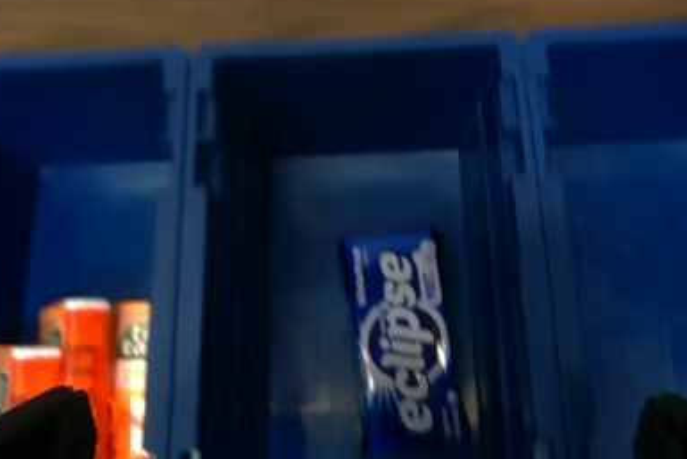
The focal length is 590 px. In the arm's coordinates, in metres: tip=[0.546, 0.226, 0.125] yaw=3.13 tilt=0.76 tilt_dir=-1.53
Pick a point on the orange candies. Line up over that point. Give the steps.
Orange candies: pixel (88, 370)
Where the gripper would land: (386, 383)
Gap right in the picture ~ -0.102 m
Gap up in the picture ~ 0.001 m
Picture right, in the arm's axes = (cos(yaw), sin(yaw)) = (cos(3.13), sin(3.13)) = (-1.000, 0.012)
Picture up, in the arm's axes = (-sin(yaw), cos(yaw)) = (-0.012, -1.000)
Move = gap right * picture right + gap up * picture up = -0.102 * (-1.000, 0.012) + 0.001 * (-0.012, -1.000) = (0.102, -0.002) m
Goal = tip + move = (0.546, 0.226) + (0.102, -0.002) = (0.648, 0.224) m
Length of the move = sqrt(0.102**2 + (-0.002)**2) = 0.102 m
Already lined up (within 0.02 m)? 0.102 >= 0.02, so no
